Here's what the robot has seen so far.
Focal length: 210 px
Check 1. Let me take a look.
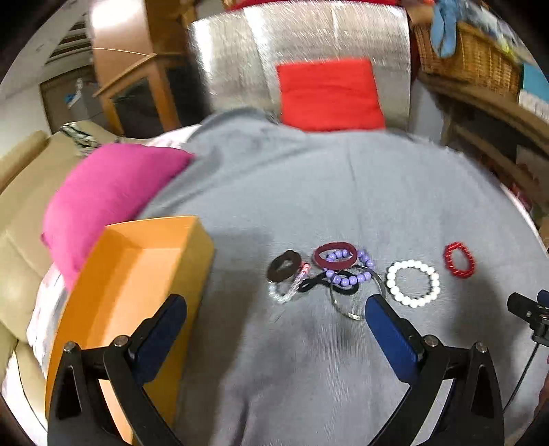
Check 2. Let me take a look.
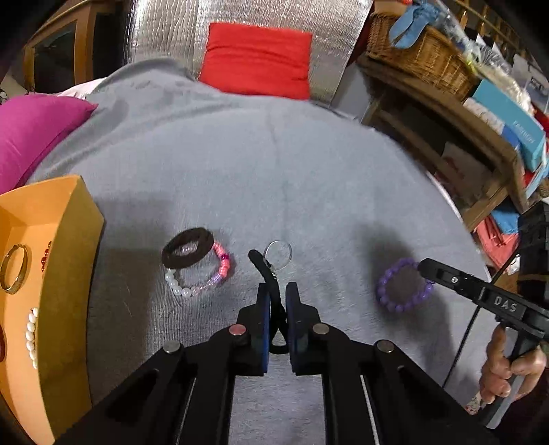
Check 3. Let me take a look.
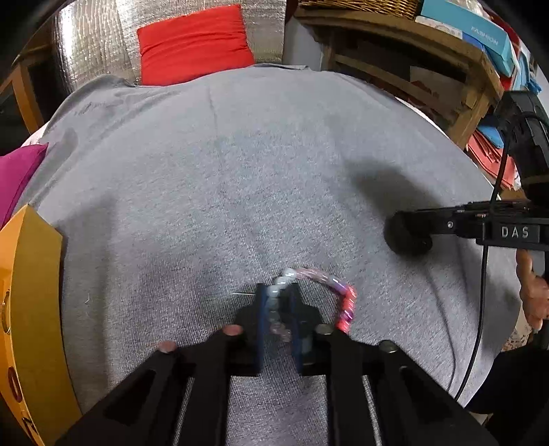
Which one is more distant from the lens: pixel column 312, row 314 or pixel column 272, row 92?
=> Pixel column 272, row 92.
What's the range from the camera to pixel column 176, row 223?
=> About 15.4 cm.
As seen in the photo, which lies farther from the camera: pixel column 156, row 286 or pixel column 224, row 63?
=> Pixel column 224, row 63.
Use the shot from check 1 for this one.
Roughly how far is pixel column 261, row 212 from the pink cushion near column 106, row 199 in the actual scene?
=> About 29.5 cm.
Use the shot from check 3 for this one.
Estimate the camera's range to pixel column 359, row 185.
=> About 18.3 cm.
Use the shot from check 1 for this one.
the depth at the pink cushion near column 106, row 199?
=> About 29.7 cm.
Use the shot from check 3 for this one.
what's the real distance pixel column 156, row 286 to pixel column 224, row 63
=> About 70.3 cm.
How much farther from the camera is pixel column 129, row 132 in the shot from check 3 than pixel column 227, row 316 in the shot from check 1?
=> 4.6 cm.
